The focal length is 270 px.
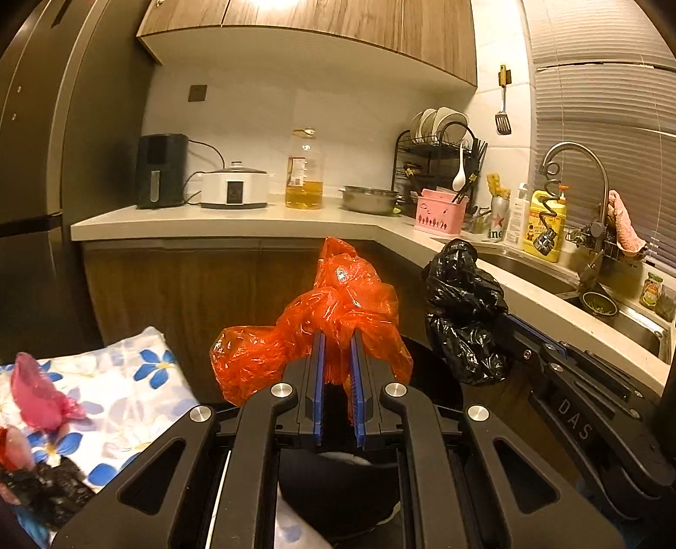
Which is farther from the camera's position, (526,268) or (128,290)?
(526,268)

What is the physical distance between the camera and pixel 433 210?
2.547 feet

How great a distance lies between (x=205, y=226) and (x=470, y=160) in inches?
42.25

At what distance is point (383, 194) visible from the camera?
111.2cm

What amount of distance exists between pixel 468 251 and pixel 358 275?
72 millimetres

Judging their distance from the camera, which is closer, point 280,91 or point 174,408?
point 174,408

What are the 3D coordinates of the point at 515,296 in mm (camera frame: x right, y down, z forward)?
(257, 31, 324)

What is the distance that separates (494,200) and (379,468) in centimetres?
101.6

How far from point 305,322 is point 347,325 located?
0.86 inches

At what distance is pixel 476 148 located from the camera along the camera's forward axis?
3.232ft

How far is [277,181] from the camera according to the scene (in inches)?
46.70

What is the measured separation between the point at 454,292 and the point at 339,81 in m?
1.38

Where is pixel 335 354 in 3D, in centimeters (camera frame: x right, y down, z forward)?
(-0.1, 3.8, 12.2)

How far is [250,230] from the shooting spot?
69.5cm

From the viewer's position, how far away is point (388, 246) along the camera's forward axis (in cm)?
70.8

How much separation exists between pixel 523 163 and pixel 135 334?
1539 mm

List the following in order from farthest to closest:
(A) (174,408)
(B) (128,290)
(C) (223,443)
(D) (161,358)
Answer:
(B) (128,290)
(D) (161,358)
(A) (174,408)
(C) (223,443)

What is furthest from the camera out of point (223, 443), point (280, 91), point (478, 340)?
point (280, 91)

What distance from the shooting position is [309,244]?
77.6cm

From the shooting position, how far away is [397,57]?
0.84 meters

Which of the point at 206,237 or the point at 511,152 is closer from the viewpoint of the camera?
the point at 206,237

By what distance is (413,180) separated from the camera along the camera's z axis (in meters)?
1.19

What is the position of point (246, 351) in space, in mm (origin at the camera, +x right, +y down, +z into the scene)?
(-47, 39, 127)
